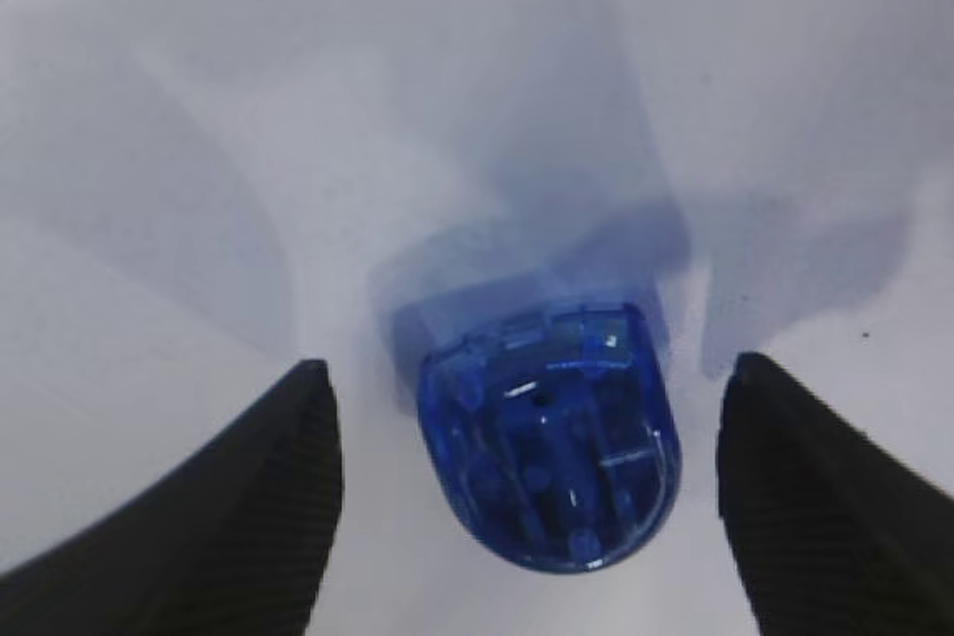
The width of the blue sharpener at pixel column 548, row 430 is 0.036 meters.
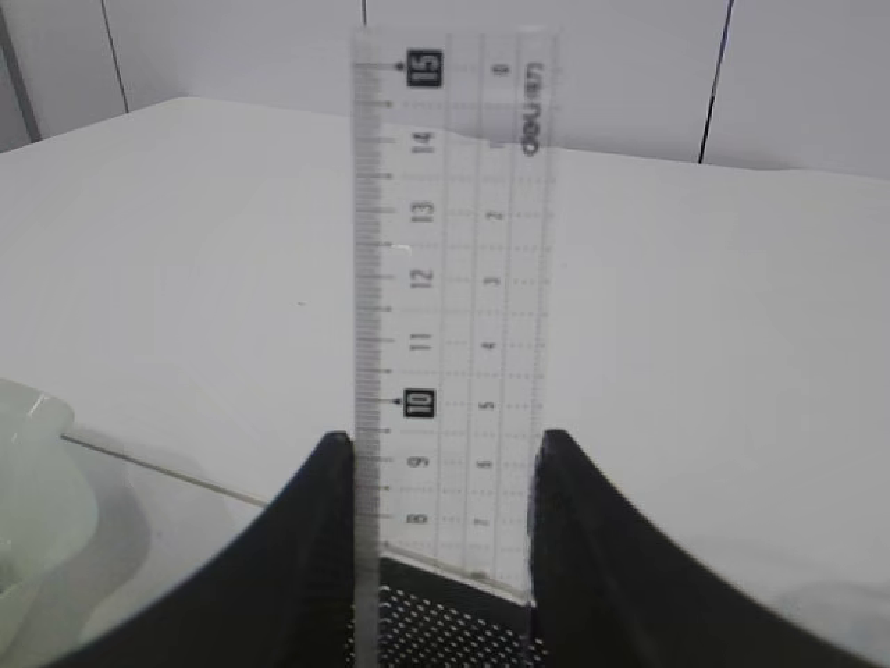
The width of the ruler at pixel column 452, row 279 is 0.031 meters.
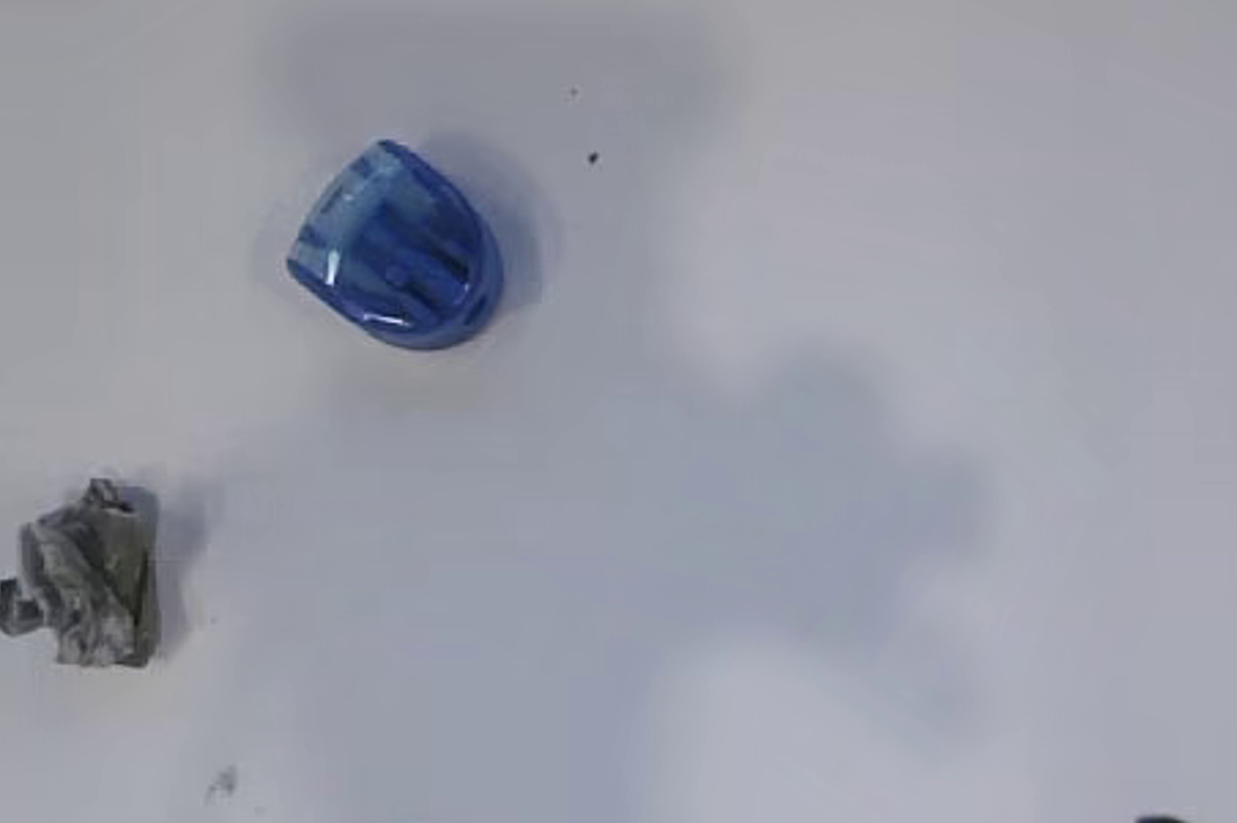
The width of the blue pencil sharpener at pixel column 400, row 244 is 0.042 meters.
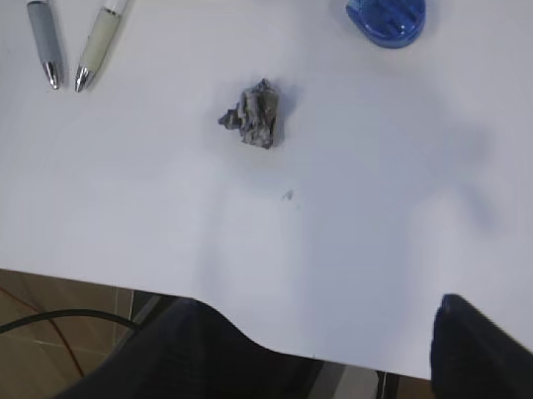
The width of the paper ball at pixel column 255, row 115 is 0.028 meters.
